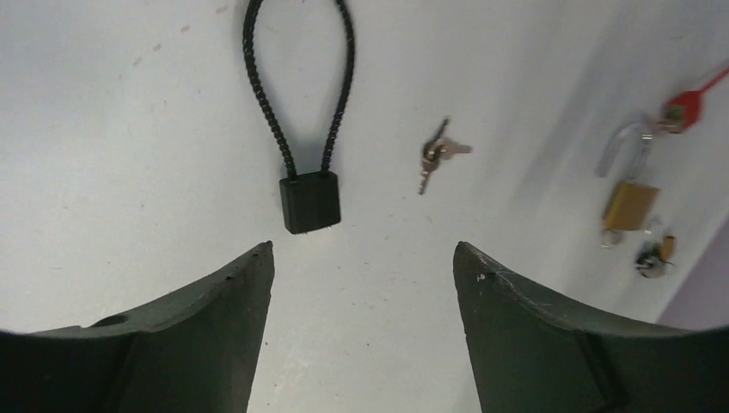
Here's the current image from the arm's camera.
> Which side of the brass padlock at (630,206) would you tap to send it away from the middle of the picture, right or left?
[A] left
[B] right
A
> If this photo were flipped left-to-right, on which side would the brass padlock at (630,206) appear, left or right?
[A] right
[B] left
B
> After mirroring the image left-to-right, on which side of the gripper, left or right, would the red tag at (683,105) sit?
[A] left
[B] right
A
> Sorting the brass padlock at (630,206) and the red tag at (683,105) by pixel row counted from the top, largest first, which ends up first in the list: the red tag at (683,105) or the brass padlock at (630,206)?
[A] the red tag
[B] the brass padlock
B
